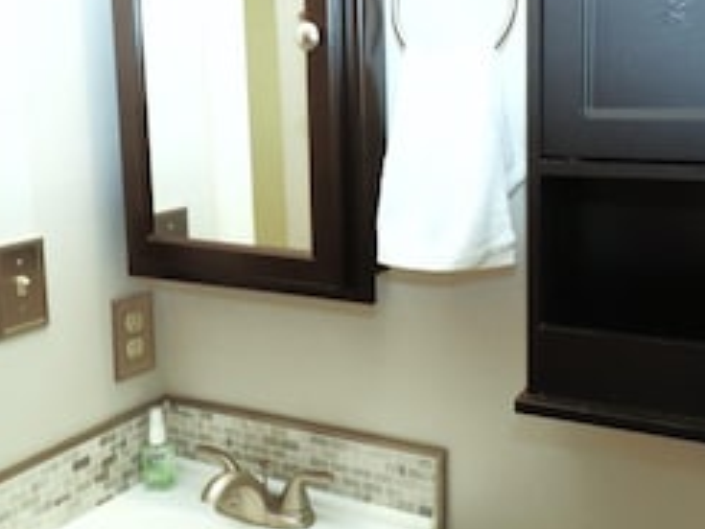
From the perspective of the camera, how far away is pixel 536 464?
1.19 meters

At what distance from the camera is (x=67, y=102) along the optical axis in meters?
1.29

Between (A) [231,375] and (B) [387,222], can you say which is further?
(A) [231,375]

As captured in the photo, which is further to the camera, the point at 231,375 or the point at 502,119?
the point at 231,375

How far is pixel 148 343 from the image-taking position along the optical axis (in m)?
1.48

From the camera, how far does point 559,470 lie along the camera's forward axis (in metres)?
1.18

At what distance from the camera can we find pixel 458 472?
1.26 meters

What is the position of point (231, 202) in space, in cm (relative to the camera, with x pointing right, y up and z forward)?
(-18, 10, 129)

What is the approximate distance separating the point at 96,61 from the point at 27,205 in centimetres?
26

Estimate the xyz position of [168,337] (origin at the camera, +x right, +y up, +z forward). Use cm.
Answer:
(-32, -13, 150)

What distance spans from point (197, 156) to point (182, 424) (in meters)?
0.51

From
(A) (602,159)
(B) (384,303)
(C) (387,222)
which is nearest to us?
(A) (602,159)

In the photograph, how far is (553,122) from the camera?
3.01ft

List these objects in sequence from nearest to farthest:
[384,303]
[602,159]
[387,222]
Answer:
1. [602,159]
2. [387,222]
3. [384,303]

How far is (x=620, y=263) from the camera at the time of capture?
1.04 meters

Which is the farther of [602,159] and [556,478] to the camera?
[556,478]

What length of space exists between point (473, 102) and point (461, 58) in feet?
0.19

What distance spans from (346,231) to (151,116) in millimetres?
383

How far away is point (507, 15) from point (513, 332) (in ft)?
1.45

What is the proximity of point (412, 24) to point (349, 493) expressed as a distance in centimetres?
75

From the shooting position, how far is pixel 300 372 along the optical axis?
137 centimetres

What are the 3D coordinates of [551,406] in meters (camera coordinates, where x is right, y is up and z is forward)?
(0.24, -0.17, 0.97)

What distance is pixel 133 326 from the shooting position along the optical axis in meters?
1.44
